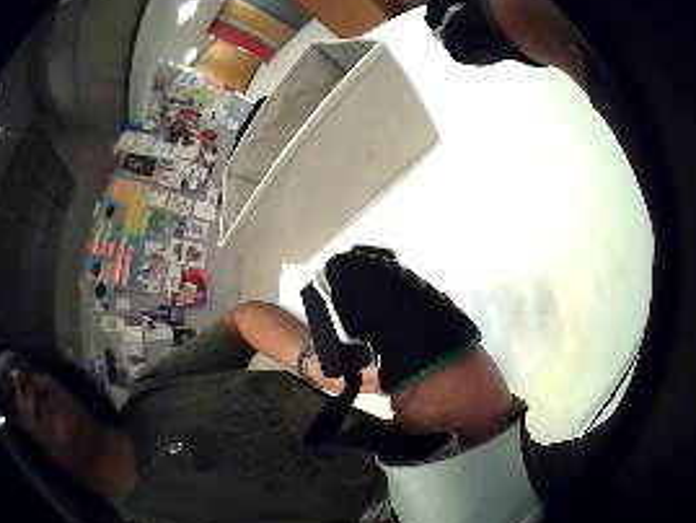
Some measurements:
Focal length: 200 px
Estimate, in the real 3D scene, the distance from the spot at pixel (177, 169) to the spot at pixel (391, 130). 2614 mm
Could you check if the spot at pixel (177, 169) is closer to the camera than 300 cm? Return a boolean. true
